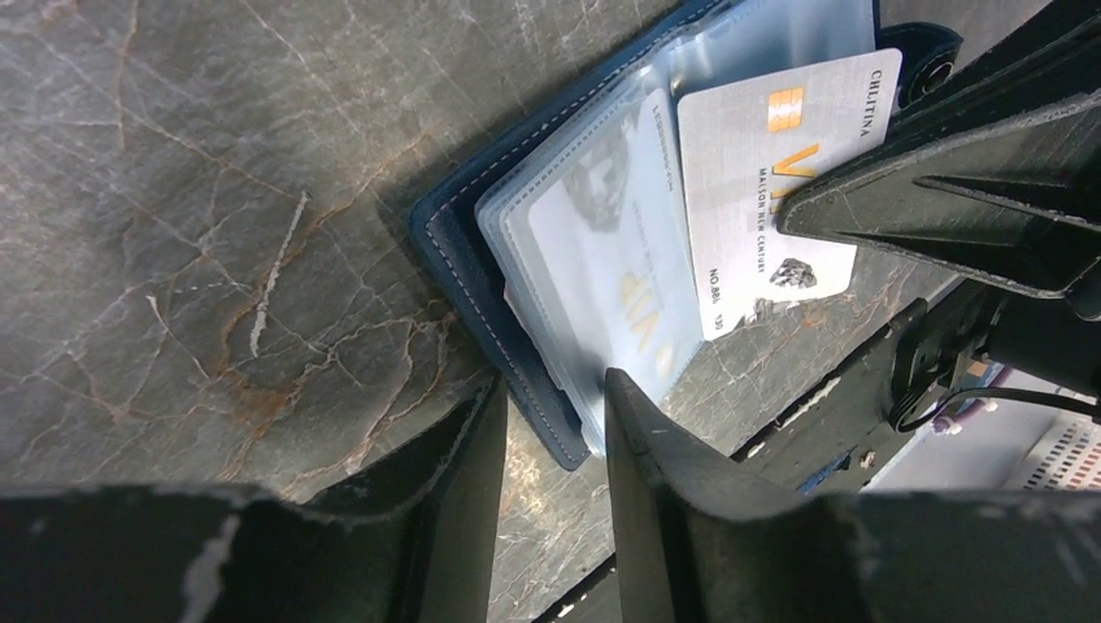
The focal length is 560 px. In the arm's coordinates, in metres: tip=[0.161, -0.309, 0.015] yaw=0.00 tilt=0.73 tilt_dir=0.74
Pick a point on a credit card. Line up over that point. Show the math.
Credit card: pixel (774, 126)
Spot straight below the gripper: (552, 383)
Error right in the picture ≈ 0.063 m
Error up in the picture ≈ 0.063 m
Picture right, in the arm's axes = (cos(yaw), sin(yaw)) = (cos(0.00), sin(0.00)) = (1.000, 0.000)
Picture up, in the arm's axes = (-sin(yaw), cos(yaw)) = (0.000, 1.000)
Move = error right * picture right + error up * picture up = 0.063 * (1.000, 0.000) + 0.063 * (0.000, 1.000) = (0.063, 0.063) m
Goal = tip + move = (0.161, -0.309) + (0.063, 0.063) = (0.224, -0.246) m
Length of the move = sqrt(0.063^2 + 0.063^2) = 0.089 m
Lined up before moving (within 0.02 m)? 0.089 >= 0.02, so no
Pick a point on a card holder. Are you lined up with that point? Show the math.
Card holder: pixel (445, 234)
Spot straight below the gripper: (552, 383)
Error right in the picture ≈ -0.025 m
Error up in the picture ≈ 0.044 m
Picture right, in the arm's axes = (cos(yaw), sin(yaw)) = (cos(0.00), sin(0.00)) = (1.000, 0.000)
Picture up, in the arm's axes = (-sin(yaw), cos(yaw)) = (0.000, 1.000)
Move = error right * picture right + error up * picture up = -0.025 * (1.000, 0.000) + 0.044 * (0.000, 1.000) = (-0.025, 0.044) m
Goal = tip + move = (0.161, -0.309) + (-0.025, 0.044) = (0.136, -0.265) m
Length of the move = sqrt((-0.025)^2 + 0.044^2) = 0.051 m
Lined up (within 0.02 m)? 0.051 >= 0.02, so no
